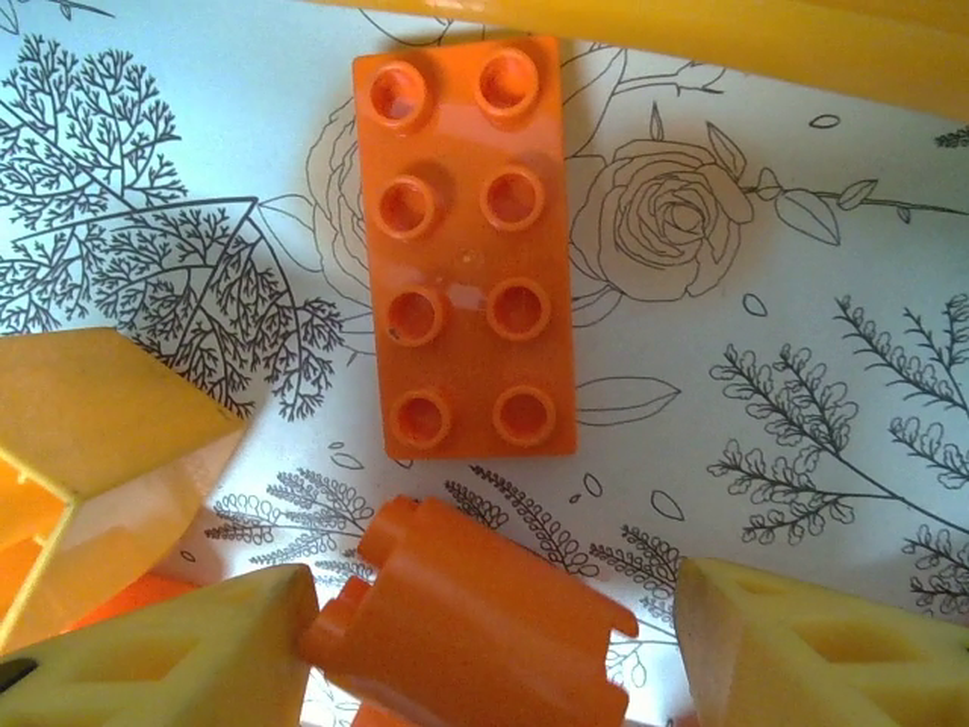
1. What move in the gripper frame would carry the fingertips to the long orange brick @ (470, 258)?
Left: 0.004 meters / up: 0.048 meters / forward: 0.019 meters
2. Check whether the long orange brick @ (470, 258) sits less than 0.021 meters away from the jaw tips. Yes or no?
No
